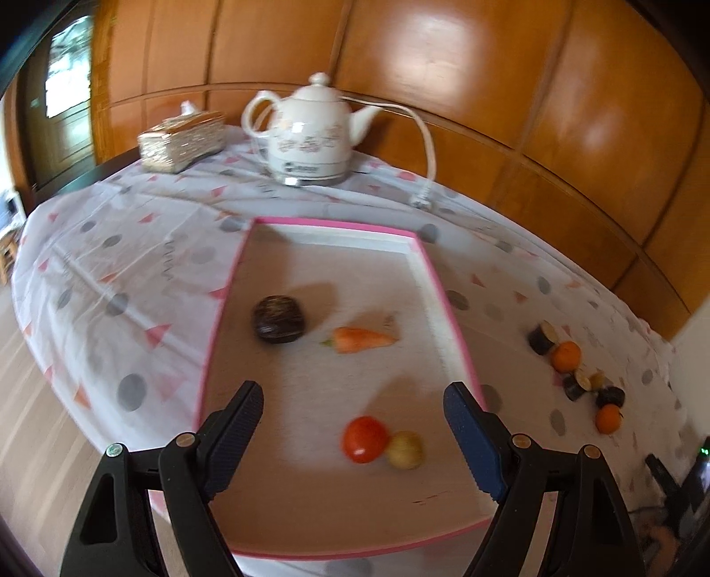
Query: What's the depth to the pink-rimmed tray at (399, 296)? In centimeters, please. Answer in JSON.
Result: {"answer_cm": 26.9}
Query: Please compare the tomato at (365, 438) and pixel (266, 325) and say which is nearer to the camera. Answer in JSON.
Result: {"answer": "tomato at (365, 438)"}
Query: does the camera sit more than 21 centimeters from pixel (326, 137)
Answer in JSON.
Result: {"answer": true}
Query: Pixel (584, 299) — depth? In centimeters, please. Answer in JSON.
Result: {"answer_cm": 35.8}
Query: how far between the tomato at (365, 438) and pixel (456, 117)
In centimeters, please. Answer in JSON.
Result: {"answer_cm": 51.3}
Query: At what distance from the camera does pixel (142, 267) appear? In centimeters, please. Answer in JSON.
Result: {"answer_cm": 23.1}
